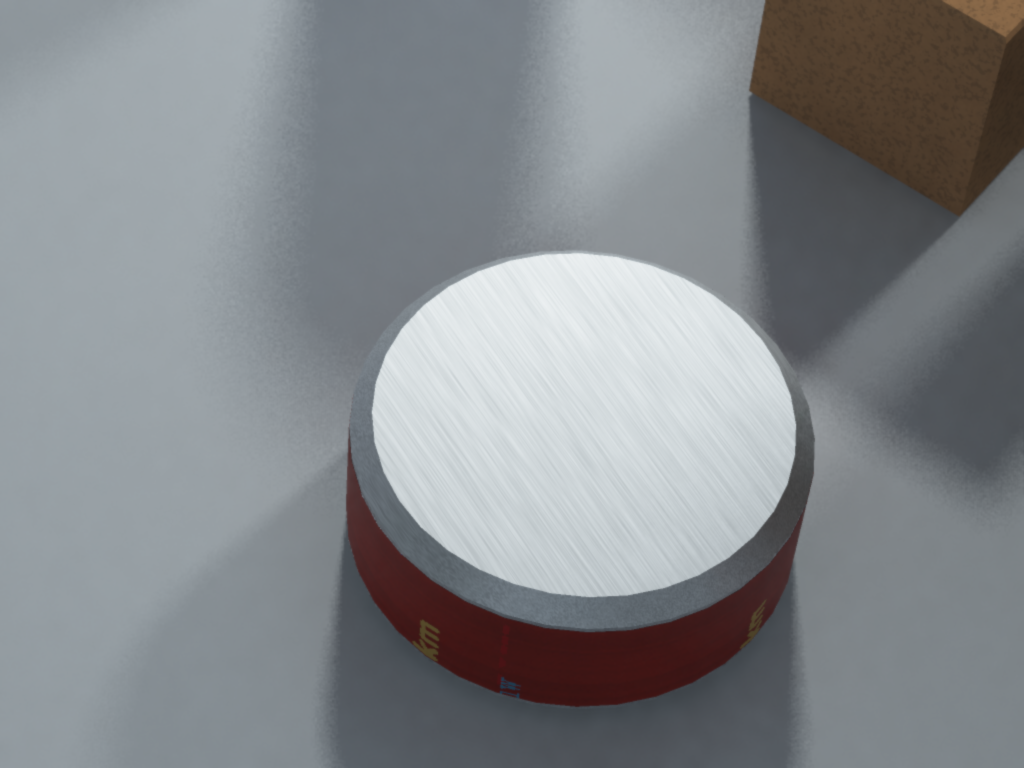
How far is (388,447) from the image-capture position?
1.888 feet

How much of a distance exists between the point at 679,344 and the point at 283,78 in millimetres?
126

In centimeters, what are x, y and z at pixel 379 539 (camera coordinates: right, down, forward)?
(-2.4, 2.8, 57.4)

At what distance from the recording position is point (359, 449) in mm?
578

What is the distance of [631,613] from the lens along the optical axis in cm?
56.0

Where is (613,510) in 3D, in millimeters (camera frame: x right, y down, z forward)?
(18, 22, 570)

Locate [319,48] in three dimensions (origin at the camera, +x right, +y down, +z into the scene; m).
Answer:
(-0.041, -0.071, 0.680)

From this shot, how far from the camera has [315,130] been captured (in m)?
0.67

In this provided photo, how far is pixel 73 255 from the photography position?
64.2 cm

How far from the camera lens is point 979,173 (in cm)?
65.6

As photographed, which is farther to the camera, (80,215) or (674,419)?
(80,215)

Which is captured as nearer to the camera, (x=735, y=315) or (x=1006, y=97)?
(x=735, y=315)

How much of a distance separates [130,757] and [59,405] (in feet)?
0.26

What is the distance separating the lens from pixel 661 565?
1.850 feet

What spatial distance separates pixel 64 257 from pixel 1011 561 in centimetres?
19.6

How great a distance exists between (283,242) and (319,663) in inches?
3.92

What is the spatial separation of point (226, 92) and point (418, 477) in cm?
13.2

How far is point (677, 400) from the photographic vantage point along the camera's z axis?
1.922ft

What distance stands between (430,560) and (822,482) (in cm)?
9.3

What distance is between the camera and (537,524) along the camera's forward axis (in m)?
0.57

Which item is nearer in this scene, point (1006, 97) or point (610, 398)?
point (610, 398)
